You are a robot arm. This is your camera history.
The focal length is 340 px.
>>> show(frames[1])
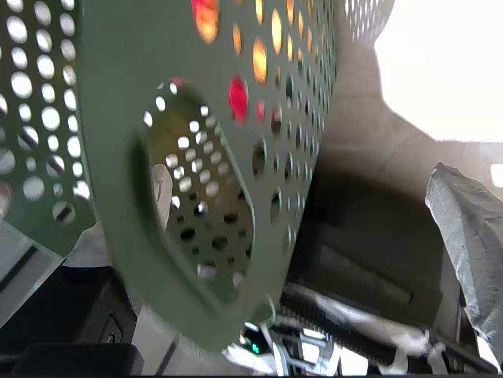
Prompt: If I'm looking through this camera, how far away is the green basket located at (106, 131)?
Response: Approx. 8.9 centimeters

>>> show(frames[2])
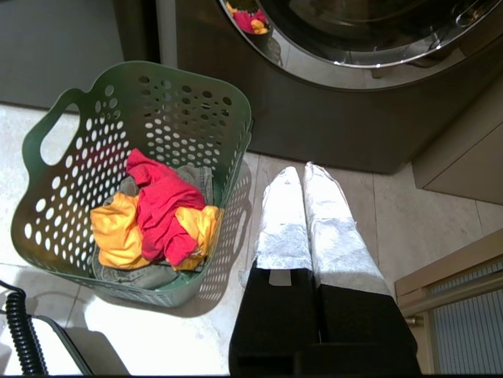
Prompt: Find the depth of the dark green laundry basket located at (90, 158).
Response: Approx. 60.8 centimeters

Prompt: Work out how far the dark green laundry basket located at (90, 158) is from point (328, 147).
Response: Approx. 54.2 centimeters

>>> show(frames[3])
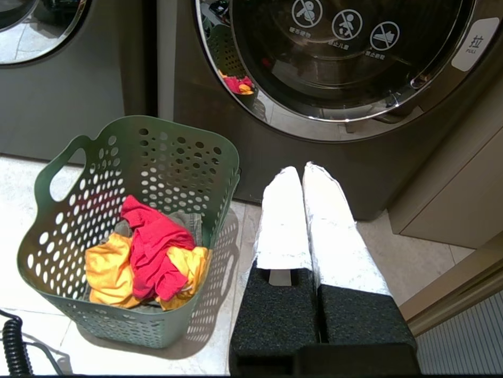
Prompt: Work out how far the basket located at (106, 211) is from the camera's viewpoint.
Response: Approx. 74.3 centimeters

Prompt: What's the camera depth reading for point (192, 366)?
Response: Approx. 72.5 centimeters

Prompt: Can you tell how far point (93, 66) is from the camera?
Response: Approx. 72.1 centimeters

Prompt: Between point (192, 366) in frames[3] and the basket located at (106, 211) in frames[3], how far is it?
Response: Approx. 37.2 centimeters

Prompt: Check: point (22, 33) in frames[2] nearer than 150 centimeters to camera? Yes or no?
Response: Yes

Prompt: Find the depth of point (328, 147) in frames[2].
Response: Approx. 86.7 centimeters

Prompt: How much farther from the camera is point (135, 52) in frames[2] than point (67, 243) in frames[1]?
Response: 35.3 centimeters

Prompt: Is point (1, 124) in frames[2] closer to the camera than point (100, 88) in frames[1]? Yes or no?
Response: No

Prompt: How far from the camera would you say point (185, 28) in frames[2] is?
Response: Approx. 64.5 centimeters

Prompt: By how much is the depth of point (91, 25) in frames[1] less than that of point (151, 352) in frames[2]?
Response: 60.7 centimeters

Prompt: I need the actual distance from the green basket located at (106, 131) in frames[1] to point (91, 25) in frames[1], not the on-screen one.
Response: Approx. 2.4 centimeters

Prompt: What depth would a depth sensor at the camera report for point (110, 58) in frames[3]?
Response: Approx. 71.0 centimeters

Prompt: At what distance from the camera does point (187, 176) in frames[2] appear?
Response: Approx. 81.6 centimeters

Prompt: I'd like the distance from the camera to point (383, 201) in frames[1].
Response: Approx. 54.5 centimeters

